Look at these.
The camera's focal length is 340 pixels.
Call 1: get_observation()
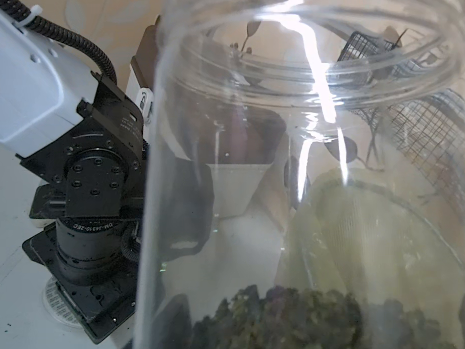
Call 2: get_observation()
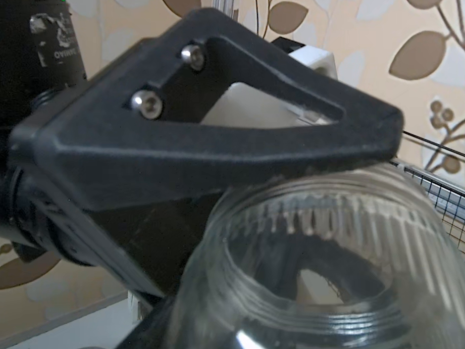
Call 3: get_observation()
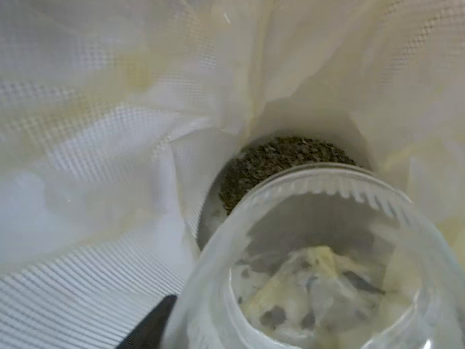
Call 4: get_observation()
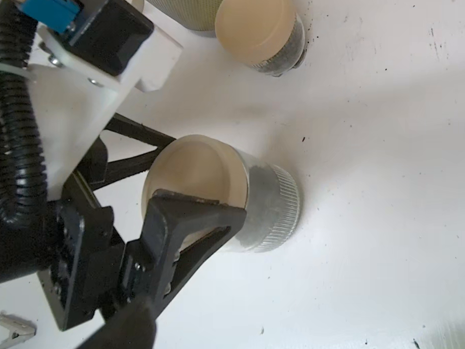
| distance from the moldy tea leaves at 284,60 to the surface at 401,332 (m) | 0.261 |
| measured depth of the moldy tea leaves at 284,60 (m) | 0.347 |
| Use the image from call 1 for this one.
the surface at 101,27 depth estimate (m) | 0.793 |
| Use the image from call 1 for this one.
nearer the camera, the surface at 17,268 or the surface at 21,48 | surface at 21,48 |
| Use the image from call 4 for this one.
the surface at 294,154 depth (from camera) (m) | 0.358 |
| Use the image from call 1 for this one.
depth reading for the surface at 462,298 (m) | 0.067 |
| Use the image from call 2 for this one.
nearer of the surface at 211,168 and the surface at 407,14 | surface at 211,168 |
